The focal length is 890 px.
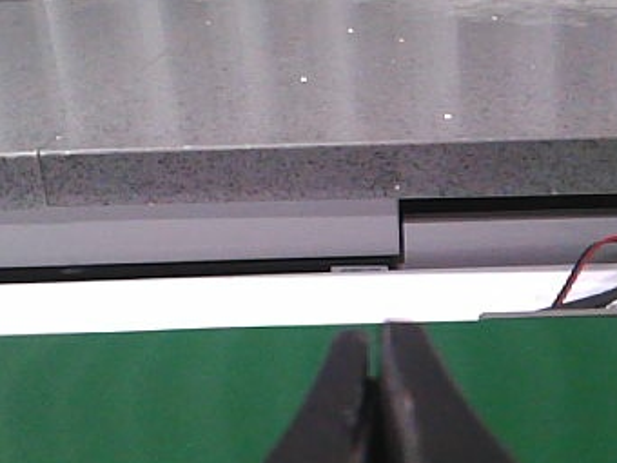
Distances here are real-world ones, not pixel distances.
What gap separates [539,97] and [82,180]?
1.040ft

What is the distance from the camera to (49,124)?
0.64 metres

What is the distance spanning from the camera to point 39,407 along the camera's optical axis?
0.37 metres

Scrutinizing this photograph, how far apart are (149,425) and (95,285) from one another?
0.918ft

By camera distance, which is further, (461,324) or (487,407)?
(461,324)

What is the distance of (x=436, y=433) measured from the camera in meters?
0.09

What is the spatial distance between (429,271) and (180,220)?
0.17 m

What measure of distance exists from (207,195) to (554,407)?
0.30 meters

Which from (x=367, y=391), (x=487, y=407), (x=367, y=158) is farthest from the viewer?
(x=367, y=158)

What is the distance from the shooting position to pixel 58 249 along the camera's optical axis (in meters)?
0.63

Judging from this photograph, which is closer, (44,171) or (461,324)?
(461,324)

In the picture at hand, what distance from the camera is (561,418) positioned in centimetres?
33.4

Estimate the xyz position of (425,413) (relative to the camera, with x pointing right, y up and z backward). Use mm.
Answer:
(12, -18, -90)

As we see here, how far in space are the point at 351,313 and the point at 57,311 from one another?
0.19 metres

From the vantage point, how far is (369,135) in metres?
0.57

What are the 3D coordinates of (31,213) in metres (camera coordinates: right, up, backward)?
(-0.187, 0.013, -0.623)

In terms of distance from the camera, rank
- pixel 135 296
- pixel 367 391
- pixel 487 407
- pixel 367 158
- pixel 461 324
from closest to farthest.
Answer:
pixel 367 391
pixel 487 407
pixel 461 324
pixel 367 158
pixel 135 296

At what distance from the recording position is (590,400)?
343mm

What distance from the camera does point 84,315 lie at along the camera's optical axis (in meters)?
0.59

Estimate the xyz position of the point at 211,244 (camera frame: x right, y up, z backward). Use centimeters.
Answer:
(-6.6, -0.8, -61.7)

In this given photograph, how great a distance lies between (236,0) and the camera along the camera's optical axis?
3.504 feet

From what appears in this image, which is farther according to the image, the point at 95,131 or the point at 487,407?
the point at 95,131

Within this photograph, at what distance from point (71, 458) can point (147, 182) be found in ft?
0.87
